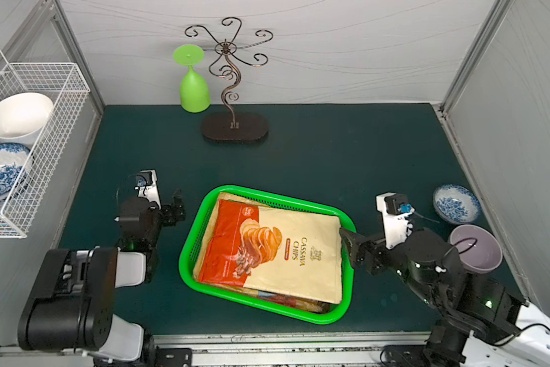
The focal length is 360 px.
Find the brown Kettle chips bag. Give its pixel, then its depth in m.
(300, 304), 0.788 m
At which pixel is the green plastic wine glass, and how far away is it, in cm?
(197, 100), 98.8 cm
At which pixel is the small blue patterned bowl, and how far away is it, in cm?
(457, 204), 99.3 cm
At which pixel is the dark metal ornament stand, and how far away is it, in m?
(219, 127), 1.171 m
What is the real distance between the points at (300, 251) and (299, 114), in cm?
54.4
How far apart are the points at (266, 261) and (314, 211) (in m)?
0.19
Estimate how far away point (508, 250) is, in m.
0.98
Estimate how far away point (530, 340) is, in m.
0.49
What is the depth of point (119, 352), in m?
0.57
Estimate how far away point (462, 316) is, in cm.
52.3
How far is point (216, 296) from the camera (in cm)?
75.9
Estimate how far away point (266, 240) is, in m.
0.81
